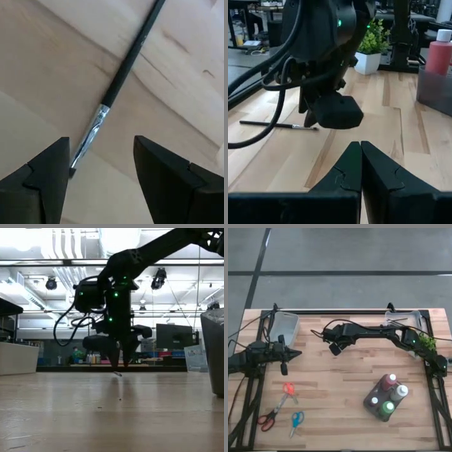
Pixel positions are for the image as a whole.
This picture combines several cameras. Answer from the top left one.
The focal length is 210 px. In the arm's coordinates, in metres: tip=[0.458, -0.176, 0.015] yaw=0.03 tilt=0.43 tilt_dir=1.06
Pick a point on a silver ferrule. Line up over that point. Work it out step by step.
Silver ferrule: at (97, 123)
Going straight down, the gripper lands at: (95, 143)
Offset right in the image ≈ 0.000 m
Offset up in the image ≈ 0.013 m
Image right, in the arm's axes = (cos(yaw), sin(yaw)) = (cos(0.03), sin(0.03)) = (1.000, 0.030)
Image up, in the arm's axes = (-sin(yaw), cos(yaw)) = (-0.030, 1.000)
Move = offset right × image right + offset up × image up = 0.000 × (1.000, 0.030) + 0.013 × (-0.030, 1.000) = (0.000, 0.013) m
Target = tip + move = (0.458, -0.176) + (0.000, 0.013) = (0.458, -0.163) m
Length of the move = √(0.000² + 0.013²) = 0.013 m
Lined up already (within 0.02 m)? 0.013 < 0.02, so yes
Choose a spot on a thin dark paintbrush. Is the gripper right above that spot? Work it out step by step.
Thin dark paintbrush: at (120, 79)
Going straight down, the gripper lands at: (95, 143)
Offset right in the image ≈ 0.015 m
Offset up in the image ≈ 0.041 m
Image right, in the arm's axes = (cos(yaw), sin(yaw)) = (cos(0.03), sin(0.03)) = (1.000, 0.030)
Image up, in the arm's axes = (-sin(yaw), cos(yaw)) = (-0.030, 1.000)
Move = offset right × image right + offset up × image up = 0.015 × (1.000, 0.030) + 0.041 × (-0.030, 1.000) = (0.014, 0.041) m
Target = tip + move = (0.458, -0.176) + (0.014, 0.041) = (0.472, -0.135) m
Length of the move = √(0.014² + 0.041²) = 0.043 m
Lined up (within 0.02 m)? 0.043 ≥ 0.02, so no
